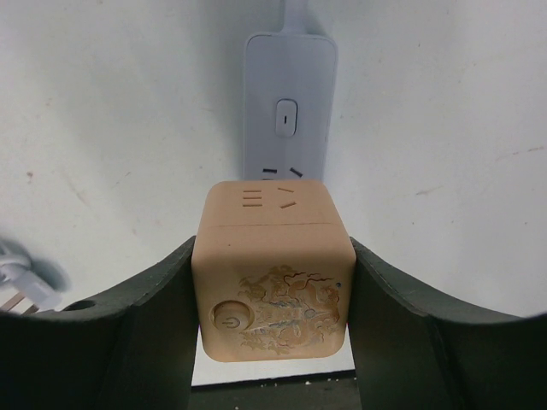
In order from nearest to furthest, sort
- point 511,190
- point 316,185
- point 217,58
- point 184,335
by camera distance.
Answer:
point 184,335
point 316,185
point 217,58
point 511,190

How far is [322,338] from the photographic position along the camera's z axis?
12.4 centimetres

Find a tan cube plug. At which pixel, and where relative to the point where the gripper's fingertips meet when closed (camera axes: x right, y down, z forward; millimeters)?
[272,257], offset (0, 0, -39)

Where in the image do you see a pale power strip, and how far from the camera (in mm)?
(289, 102), 186 mm

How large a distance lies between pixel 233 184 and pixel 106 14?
11.7 centimetres

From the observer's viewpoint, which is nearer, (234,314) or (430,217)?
(234,314)

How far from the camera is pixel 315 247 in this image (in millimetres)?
113

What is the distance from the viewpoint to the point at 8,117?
20.6 cm

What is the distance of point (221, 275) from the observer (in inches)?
4.39

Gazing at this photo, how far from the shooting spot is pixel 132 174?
0.22 metres

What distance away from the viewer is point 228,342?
12.3 cm

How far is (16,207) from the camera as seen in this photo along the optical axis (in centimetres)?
24.0

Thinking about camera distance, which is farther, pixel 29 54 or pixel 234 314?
pixel 29 54

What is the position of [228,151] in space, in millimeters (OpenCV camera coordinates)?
(-30, -34, 203)

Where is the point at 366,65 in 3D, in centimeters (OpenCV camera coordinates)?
(4.6, -7.4, 17.3)

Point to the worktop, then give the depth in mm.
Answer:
(102,102), 196 mm

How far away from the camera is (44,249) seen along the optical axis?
0.845ft

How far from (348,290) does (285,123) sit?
0.11 metres

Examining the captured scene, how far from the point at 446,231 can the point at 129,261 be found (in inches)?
8.98

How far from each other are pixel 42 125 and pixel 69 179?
0.04m
